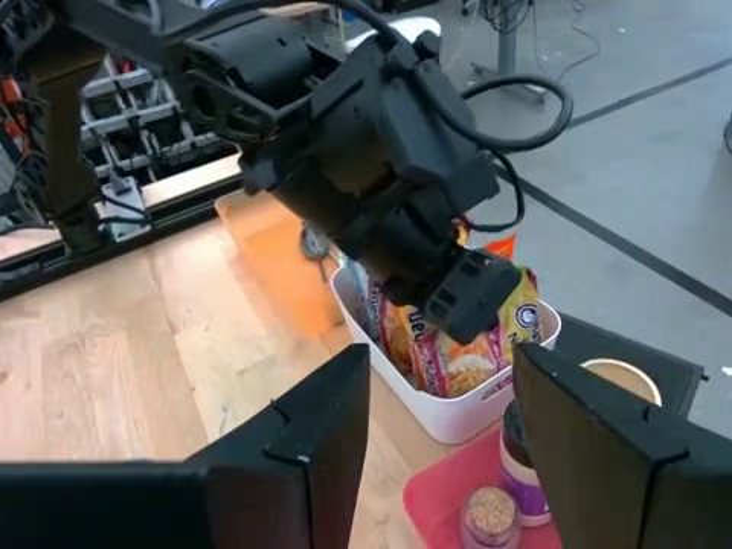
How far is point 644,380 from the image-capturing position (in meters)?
0.315

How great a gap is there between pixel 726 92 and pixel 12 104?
331.6 cm

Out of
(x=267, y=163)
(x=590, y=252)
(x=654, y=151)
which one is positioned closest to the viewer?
(x=267, y=163)

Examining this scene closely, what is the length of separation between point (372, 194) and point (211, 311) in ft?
1.248

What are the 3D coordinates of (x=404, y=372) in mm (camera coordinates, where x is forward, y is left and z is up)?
(453, -36, -91)

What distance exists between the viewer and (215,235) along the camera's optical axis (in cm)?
72.8

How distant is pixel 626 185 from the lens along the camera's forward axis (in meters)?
2.132

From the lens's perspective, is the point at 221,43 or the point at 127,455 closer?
the point at 221,43

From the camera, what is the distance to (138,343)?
58.0 cm

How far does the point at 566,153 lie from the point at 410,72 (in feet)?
7.997

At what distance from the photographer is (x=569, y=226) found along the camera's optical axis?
197.2 centimetres

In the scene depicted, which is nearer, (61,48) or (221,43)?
(221,43)

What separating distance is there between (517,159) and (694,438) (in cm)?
254.7

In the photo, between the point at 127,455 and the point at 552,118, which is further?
the point at 552,118

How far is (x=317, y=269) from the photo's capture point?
63.3 cm

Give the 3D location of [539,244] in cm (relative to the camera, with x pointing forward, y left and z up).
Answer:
(191.9, -68.8, 11.8)

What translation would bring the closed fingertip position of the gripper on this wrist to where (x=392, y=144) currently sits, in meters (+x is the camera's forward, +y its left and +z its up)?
(0.121, 0.004, 0.080)

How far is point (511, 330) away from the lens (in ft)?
1.240

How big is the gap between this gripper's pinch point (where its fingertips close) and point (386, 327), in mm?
341

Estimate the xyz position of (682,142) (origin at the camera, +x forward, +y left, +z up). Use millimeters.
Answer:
(2330, -1559, 651)

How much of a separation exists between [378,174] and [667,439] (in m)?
0.208

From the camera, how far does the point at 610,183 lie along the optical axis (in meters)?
2.160

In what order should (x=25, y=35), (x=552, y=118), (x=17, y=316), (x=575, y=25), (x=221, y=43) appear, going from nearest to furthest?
(x=221, y=43) < (x=25, y=35) < (x=17, y=316) < (x=552, y=118) < (x=575, y=25)

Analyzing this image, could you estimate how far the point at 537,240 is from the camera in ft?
6.354

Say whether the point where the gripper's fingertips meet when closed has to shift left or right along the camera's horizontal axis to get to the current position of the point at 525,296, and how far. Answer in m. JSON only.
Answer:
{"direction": "right", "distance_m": 0.108}

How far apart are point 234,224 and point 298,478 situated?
0.663m

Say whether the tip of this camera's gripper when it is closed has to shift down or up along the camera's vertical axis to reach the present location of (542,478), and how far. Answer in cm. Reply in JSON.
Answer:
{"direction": "down", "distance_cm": 1.8}
